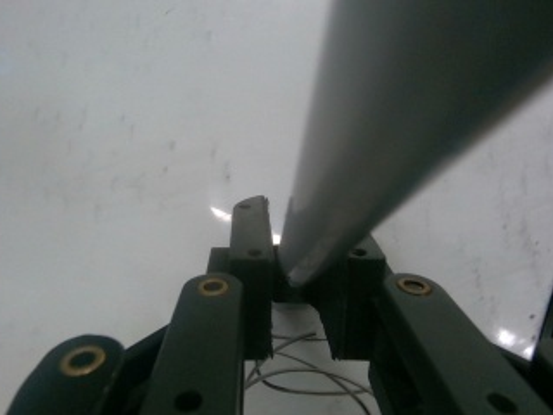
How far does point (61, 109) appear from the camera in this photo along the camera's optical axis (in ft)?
0.600

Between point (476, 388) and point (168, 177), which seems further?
point (168, 177)

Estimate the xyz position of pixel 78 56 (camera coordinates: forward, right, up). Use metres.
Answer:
(0.192, -0.105, 0.080)

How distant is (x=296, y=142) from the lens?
0.438ft

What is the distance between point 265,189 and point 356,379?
0.066m

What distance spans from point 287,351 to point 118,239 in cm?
8.0

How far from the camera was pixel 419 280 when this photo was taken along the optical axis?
0.075 m

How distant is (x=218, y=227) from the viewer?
0.132 metres

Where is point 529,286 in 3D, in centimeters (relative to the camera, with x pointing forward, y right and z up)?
(9.9, 6.5, -2.0)

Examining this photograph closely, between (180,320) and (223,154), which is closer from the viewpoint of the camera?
(180,320)

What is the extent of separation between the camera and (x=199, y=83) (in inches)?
6.21

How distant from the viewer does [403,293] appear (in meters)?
0.071

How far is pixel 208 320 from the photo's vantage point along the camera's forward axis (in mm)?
61

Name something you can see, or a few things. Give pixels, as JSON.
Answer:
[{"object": "marker", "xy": [410, 111]}]

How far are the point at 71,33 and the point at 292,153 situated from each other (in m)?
0.157

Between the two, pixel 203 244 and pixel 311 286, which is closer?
pixel 311 286

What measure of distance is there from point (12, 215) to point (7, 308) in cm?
4.4

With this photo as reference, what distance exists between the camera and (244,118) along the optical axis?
0.144m
